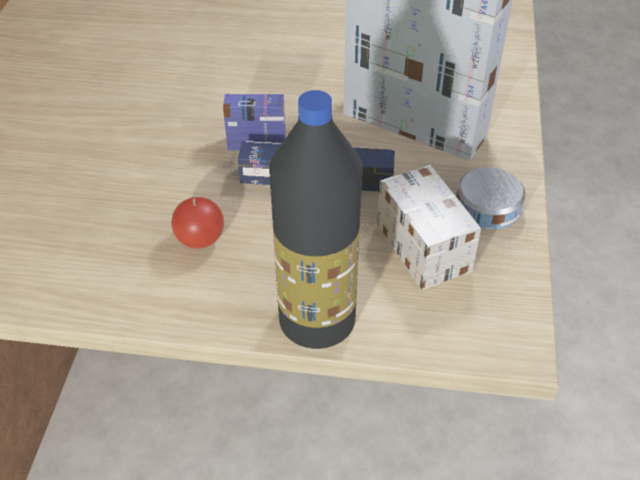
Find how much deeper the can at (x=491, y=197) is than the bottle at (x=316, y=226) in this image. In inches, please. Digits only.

10.1

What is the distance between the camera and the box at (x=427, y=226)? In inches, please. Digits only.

37.5

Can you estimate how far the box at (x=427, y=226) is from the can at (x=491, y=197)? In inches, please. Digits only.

5.3

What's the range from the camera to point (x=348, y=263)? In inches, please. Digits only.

33.3

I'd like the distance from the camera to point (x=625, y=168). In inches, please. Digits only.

89.9

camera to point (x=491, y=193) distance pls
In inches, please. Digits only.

41.2

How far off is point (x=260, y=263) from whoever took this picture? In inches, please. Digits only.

40.0

